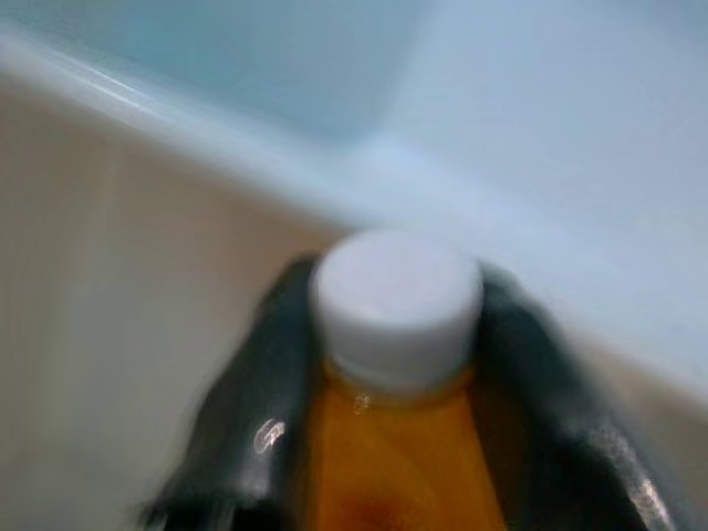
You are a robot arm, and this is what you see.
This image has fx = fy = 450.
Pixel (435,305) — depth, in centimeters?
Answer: 6.9
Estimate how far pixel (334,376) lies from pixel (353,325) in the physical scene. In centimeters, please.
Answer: 1.1
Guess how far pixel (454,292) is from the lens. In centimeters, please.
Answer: 6.9
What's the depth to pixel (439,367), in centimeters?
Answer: 7.0
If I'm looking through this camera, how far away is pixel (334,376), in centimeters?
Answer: 7.3
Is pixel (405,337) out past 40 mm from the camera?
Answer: yep
